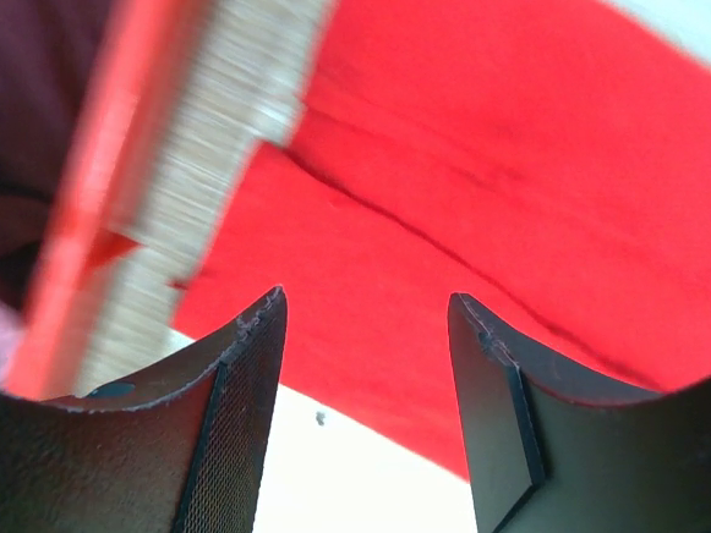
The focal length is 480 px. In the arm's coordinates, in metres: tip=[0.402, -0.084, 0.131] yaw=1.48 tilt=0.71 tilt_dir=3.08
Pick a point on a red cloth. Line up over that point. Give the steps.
Red cloth: pixel (507, 147)
Where the gripper would land: (378, 241)
Error right in the picture ≈ 0.066 m
Error up in the picture ≈ 0.049 m
Picture right, in the arm's axes = (cos(yaw), sin(yaw)) = (cos(1.48), sin(1.48)) = (0.091, 0.996)
Picture up, in the arm's axes = (-sin(yaw), cos(yaw)) = (-0.996, 0.091)
Move = error right * picture right + error up * picture up = 0.066 * (0.091, 0.996) + 0.049 * (-0.996, 0.091) = (-0.043, 0.070) m
Goal = tip + move = (0.402, -0.084) + (-0.043, 0.070) = (0.359, -0.014) m
Distance to move = sqrt((-0.043)^2 + 0.070^2) = 0.082 m
Already lined up (within 0.02 m)? 0.082 >= 0.02, so no
